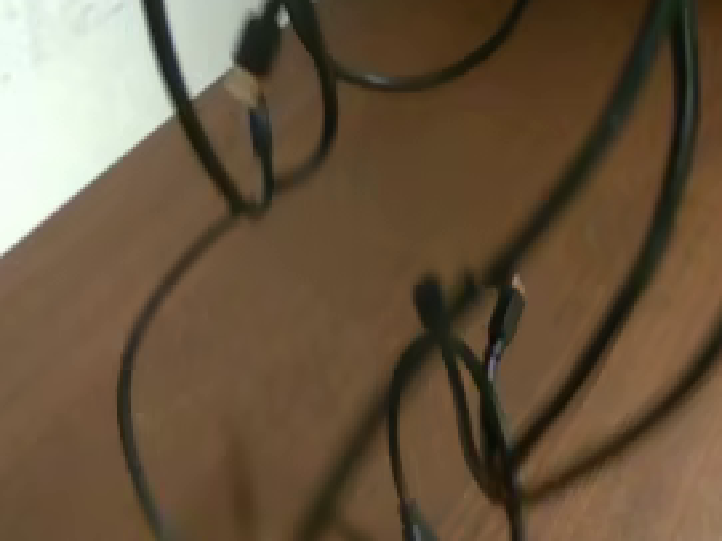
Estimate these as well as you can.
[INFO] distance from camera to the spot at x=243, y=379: 21 inches
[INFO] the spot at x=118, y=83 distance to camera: 27 inches
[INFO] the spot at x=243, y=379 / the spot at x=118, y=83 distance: 11 inches
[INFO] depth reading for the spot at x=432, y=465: 19 inches
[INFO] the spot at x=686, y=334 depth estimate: 21 inches
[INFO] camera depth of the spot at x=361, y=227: 25 inches
